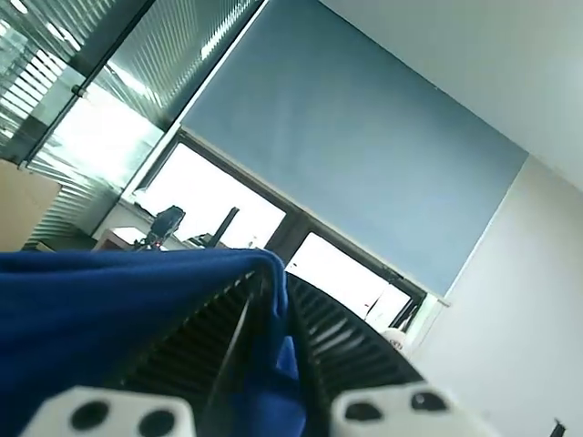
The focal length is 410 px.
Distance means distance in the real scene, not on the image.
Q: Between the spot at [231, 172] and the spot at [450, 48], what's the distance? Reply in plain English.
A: The distance is about 146cm.
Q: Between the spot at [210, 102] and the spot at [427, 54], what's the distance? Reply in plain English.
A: The distance is about 131cm.
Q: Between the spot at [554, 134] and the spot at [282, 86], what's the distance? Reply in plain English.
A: The distance is about 163cm.
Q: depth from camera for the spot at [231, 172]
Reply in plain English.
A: That's 264cm.
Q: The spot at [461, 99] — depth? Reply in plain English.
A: Approximately 257cm.
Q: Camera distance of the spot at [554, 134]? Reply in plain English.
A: 241cm.
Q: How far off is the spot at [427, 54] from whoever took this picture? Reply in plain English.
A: That's 237cm.
